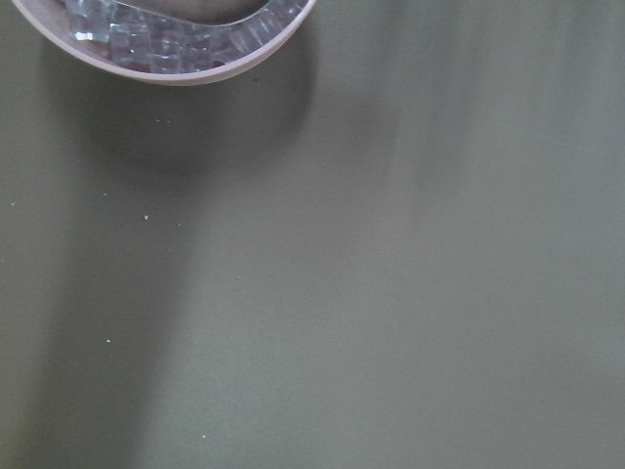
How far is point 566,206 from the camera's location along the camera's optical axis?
364 millimetres

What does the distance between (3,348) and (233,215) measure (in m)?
0.200

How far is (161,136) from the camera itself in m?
0.342

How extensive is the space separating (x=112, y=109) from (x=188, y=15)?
0.116 m

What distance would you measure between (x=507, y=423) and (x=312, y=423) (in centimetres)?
15.9

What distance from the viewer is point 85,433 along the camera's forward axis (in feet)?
1.132

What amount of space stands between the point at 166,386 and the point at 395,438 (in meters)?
0.185

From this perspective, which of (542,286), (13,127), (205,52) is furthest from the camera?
(542,286)

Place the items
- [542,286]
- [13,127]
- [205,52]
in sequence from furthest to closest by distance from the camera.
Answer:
[542,286] > [13,127] > [205,52]

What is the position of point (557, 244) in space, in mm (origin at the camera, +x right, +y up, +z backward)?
(197, -9, -365)

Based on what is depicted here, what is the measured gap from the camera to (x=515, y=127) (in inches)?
14.16

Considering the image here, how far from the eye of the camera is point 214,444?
0.352 m

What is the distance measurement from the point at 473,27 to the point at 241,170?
21.4 cm

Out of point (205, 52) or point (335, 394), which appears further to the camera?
point (335, 394)

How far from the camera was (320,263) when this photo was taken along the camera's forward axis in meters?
0.353

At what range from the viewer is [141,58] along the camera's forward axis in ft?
0.958

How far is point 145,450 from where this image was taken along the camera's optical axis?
34.8 centimetres

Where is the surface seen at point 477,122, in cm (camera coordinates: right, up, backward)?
(12.9, 8.7, -35.8)

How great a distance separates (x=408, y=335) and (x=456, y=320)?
4.0 centimetres

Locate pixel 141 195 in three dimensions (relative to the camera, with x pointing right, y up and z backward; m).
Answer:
(-0.131, 0.028, -0.343)

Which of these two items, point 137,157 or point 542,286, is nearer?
point 137,157

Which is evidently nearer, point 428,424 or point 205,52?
point 205,52

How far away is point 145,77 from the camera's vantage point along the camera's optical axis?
248 millimetres
